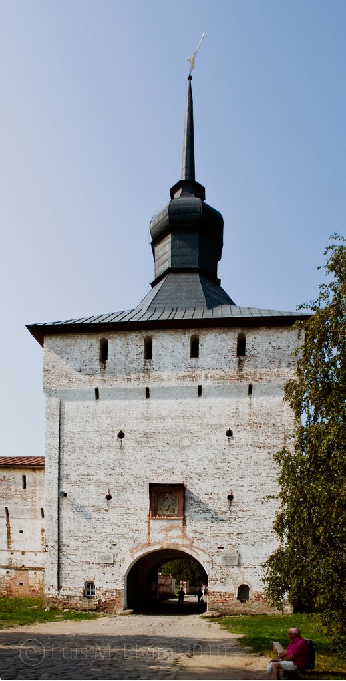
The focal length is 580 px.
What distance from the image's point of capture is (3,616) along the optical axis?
12867 millimetres

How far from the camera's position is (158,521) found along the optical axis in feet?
49.6

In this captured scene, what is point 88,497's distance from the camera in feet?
51.1

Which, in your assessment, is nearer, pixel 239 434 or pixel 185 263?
pixel 239 434

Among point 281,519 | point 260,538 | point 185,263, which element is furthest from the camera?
point 185,263

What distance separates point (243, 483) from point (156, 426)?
8.97 feet

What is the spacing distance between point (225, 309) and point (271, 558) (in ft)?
28.2

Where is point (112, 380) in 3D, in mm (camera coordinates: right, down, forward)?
(-1705, 1109, 16234)

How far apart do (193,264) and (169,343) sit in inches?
154

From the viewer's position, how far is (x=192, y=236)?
19609 millimetres

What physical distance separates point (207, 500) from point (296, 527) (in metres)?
6.31

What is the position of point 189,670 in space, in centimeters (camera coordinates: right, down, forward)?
(22, 446, 783)

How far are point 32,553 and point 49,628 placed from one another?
6.61 meters

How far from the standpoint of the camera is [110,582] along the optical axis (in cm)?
1503

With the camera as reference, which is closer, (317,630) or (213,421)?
(317,630)

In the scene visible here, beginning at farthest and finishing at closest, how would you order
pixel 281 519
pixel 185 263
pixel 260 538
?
1. pixel 185 263
2. pixel 260 538
3. pixel 281 519

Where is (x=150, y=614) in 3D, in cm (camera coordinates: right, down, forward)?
(-61, 724, 1530)

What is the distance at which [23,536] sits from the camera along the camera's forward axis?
1806 centimetres

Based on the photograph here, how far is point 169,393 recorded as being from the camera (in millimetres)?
15883

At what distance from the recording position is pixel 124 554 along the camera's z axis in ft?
49.4

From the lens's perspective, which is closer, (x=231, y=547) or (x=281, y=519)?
(x=281, y=519)

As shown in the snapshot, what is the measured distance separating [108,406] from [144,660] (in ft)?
27.0

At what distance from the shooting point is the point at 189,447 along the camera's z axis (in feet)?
50.8
